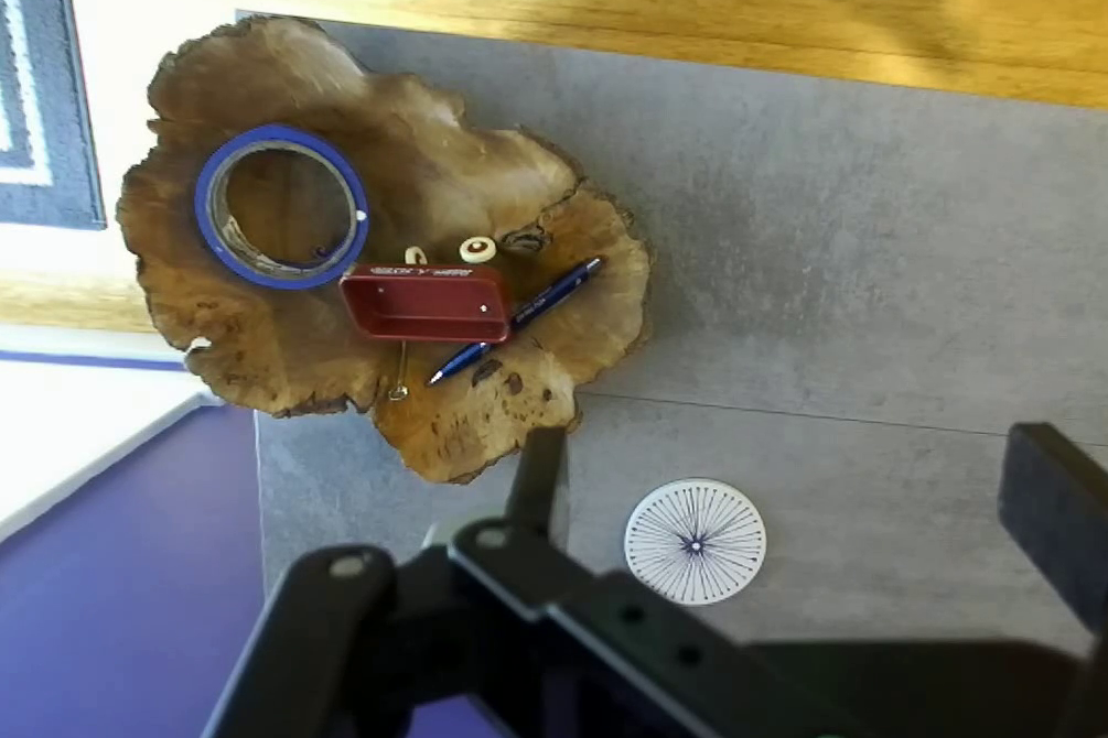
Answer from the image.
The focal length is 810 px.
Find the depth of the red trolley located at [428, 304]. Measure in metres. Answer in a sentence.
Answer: The camera sees the red trolley located at [428, 304] at a depth of 0.488 metres.
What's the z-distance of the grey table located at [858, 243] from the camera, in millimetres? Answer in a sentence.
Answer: The estimated depth of the grey table located at [858, 243] from the camera is 533 millimetres.
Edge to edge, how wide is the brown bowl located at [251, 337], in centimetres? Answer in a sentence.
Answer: The width across the brown bowl located at [251, 337] works out to 29.5 centimetres.
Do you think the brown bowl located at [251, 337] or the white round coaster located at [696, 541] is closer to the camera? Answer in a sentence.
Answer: In the depth comparison of the brown bowl located at [251, 337] and the white round coaster located at [696, 541], the closer one is the brown bowl.
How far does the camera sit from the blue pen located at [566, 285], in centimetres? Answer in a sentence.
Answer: Seen from the camera, the blue pen located at [566, 285] lies at a depth of 49.7 centimetres.
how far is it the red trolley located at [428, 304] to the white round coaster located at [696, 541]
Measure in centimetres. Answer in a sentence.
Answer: The direct distance between the red trolley located at [428, 304] and the white round coaster located at [696, 541] works out to 26.9 centimetres.
